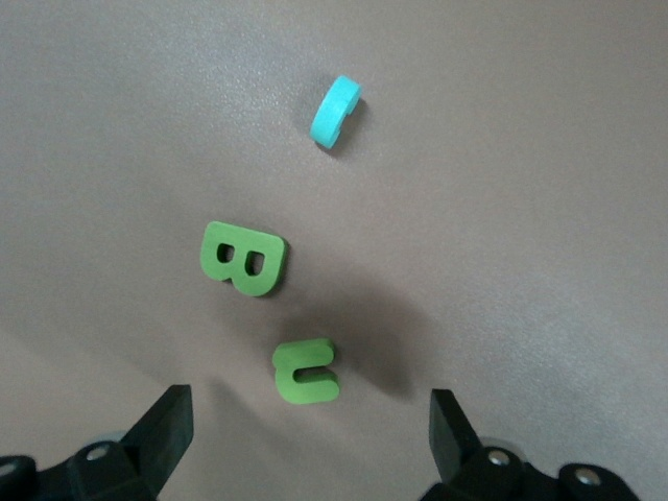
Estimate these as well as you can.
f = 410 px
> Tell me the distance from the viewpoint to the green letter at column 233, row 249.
Approx. 15.8 centimetres
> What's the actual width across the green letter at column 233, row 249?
Approx. 2.2 centimetres
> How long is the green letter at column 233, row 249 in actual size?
Approx. 3.1 centimetres
